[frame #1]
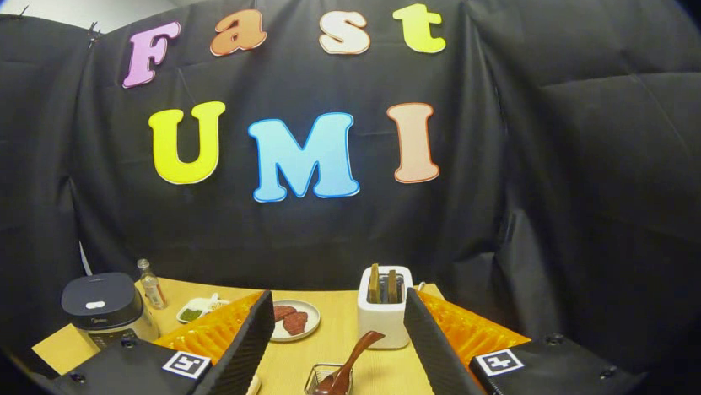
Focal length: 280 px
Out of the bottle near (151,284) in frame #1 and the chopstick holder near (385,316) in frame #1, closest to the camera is the chopstick holder.
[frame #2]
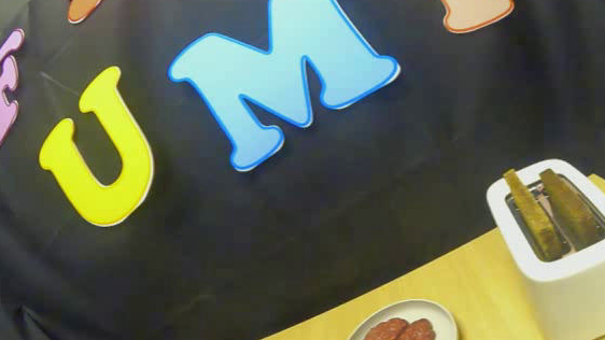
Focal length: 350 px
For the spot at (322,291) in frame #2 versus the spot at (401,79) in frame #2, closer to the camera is the spot at (401,79) in frame #2.
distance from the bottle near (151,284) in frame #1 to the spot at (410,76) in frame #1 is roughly 116cm
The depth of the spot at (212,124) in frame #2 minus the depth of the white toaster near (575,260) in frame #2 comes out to 39cm.
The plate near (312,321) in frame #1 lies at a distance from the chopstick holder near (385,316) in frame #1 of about 23cm.
